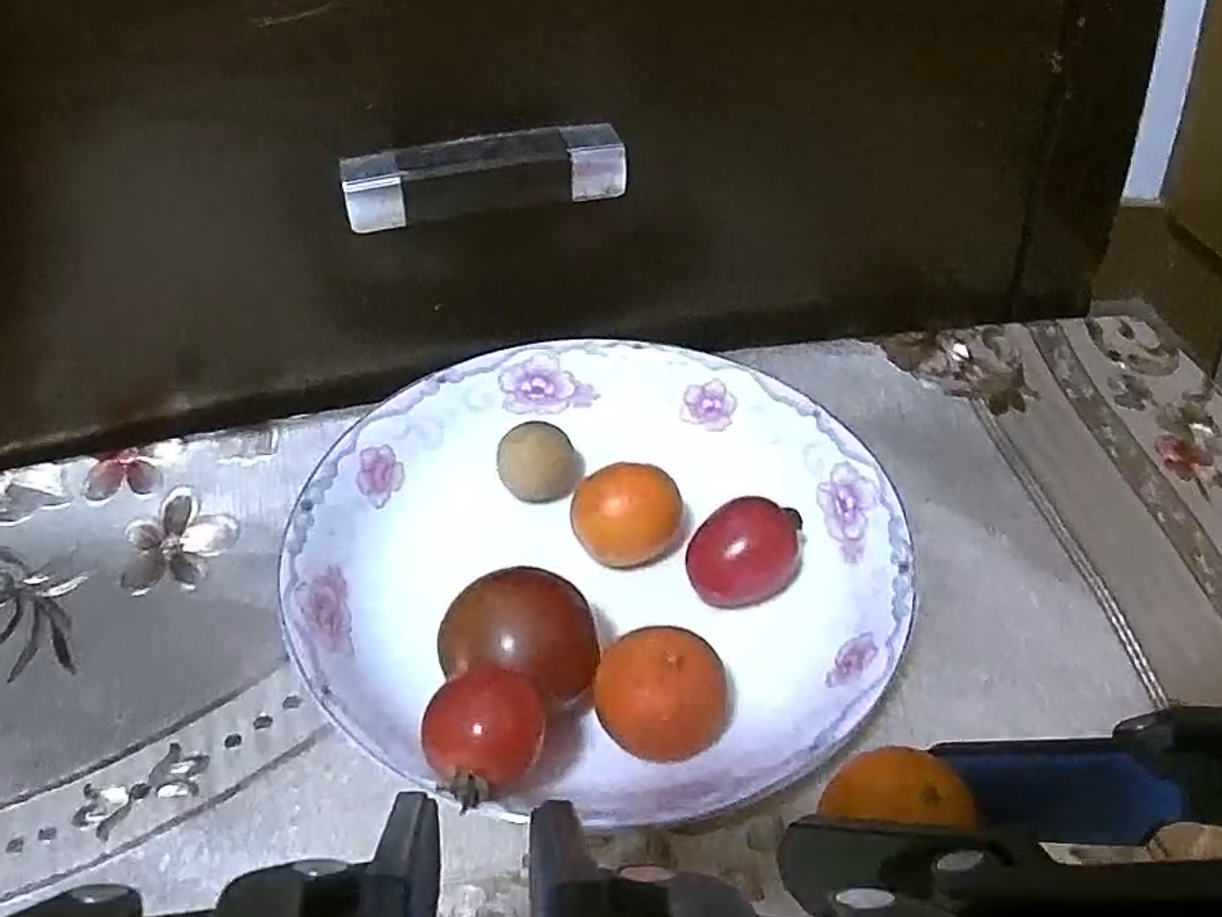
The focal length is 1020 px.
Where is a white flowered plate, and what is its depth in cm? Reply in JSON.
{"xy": [402, 510], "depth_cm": 31.8}
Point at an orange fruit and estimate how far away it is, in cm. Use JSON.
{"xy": [659, 682], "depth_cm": 24.7}
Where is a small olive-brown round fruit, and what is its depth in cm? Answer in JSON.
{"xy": [538, 461], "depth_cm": 31.4}
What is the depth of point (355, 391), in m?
0.367
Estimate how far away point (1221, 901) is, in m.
0.085
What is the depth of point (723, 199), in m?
0.328
